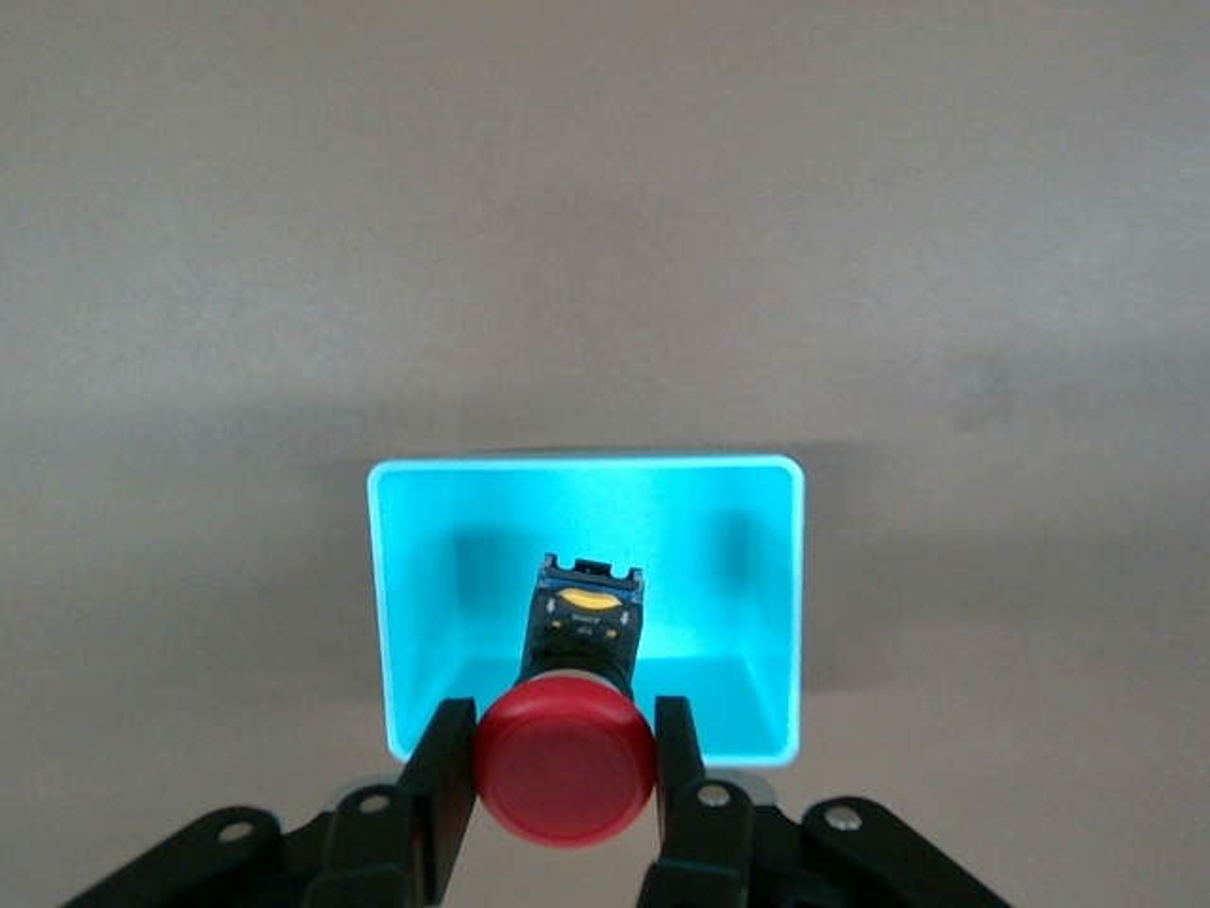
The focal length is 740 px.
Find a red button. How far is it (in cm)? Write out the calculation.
Pixel: (564, 748)
Endpoints: (565, 678), (565, 846)
Size in the image = 846 − 678 = 168 px
Actual size ≈ 3.5 cm
Depth = focal length × actual size ÷ size in the image = 740 × 3.5 ÷ 168 = 15.4 cm
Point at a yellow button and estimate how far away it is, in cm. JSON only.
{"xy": [590, 600], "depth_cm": 18.3}
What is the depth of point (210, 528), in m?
0.32
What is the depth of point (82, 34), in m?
0.29
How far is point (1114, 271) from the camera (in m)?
0.29
